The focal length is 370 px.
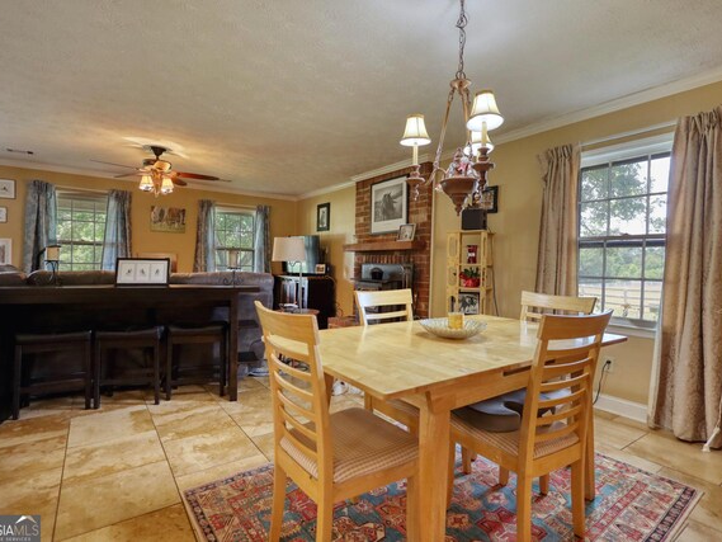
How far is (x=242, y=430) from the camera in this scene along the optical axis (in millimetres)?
2371

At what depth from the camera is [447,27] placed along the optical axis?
1.92 m

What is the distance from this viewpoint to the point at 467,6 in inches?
69.4

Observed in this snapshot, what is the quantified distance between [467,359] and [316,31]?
1.86 m

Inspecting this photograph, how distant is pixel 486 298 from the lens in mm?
3581

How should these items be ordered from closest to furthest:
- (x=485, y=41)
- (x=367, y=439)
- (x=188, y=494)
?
(x=367, y=439) → (x=188, y=494) → (x=485, y=41)

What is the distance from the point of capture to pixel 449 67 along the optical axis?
2.33 m

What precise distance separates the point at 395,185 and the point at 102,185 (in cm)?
436

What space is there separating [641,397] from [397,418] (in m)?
2.15

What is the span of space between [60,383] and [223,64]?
2.43 m

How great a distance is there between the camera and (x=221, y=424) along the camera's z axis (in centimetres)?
246

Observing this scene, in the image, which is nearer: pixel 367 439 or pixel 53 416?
pixel 367 439

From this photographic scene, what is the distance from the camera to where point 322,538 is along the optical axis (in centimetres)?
113

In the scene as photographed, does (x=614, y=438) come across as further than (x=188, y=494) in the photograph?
Yes

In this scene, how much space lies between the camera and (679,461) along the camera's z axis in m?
2.08

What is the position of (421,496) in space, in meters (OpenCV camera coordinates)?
(0.19, 0.70, 1.15)

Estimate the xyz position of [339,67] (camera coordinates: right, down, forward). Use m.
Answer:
(-0.14, -1.30, 2.38)

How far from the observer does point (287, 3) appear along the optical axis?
1784 millimetres

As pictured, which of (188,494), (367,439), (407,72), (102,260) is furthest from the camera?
(102,260)

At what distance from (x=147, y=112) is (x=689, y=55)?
3.88m

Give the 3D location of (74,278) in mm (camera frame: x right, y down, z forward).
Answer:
(-2203, 58, 2871)

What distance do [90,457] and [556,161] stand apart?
3747mm
